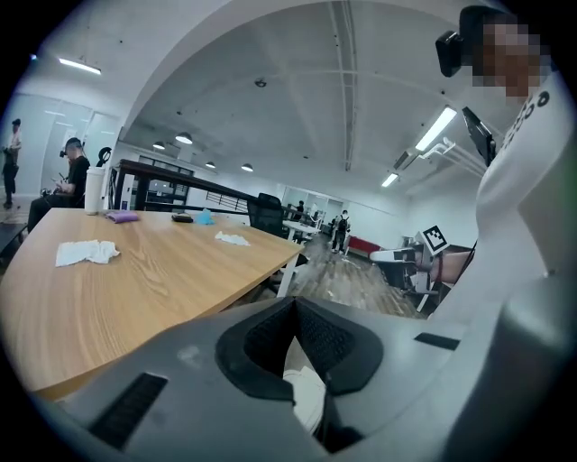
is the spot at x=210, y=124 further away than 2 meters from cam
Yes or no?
Yes

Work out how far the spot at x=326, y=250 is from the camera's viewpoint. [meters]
4.86

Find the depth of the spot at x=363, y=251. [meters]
4.67

